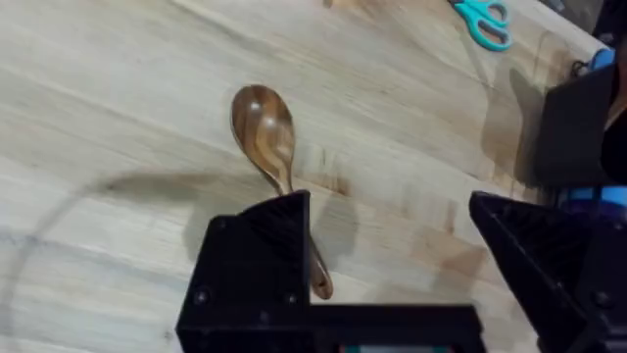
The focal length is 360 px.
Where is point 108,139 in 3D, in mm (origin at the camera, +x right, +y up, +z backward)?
(-206, 41, -364)

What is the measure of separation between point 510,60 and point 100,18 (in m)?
0.556

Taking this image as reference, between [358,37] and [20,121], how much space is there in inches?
15.15

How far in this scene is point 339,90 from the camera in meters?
0.452

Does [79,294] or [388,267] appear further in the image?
[388,267]

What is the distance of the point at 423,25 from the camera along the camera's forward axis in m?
0.502

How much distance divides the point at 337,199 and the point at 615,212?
1.186 feet

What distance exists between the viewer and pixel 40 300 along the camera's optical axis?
0.335 metres

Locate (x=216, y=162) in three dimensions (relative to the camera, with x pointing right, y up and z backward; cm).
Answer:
(-10.5, 2.0, -39.4)

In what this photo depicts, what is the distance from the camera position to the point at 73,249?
346 millimetres

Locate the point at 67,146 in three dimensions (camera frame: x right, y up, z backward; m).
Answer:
(-0.240, 0.033, -0.352)

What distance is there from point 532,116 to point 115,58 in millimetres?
578

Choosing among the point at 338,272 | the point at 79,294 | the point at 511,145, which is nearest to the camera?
the point at 79,294

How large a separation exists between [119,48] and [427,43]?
390 mm

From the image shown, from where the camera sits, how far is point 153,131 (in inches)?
14.88

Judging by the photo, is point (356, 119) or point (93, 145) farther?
point (356, 119)

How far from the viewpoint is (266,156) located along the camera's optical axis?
0.398 m

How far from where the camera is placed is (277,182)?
1.346 feet

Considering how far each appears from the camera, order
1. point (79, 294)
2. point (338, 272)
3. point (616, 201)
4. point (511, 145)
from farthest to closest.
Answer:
point (511, 145) → point (616, 201) → point (338, 272) → point (79, 294)

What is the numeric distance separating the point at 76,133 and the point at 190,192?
0.123m

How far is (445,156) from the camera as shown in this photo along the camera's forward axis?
0.495m

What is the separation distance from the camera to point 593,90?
445 millimetres

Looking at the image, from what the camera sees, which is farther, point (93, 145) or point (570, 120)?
point (570, 120)
